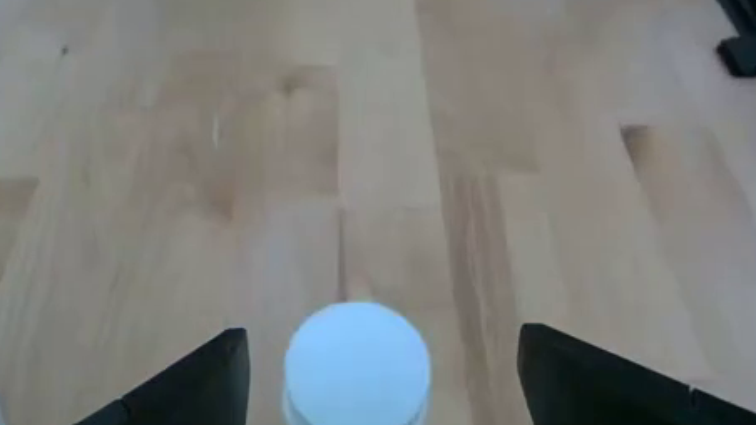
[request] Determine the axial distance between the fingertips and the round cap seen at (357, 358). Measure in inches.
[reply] 0.7 inches
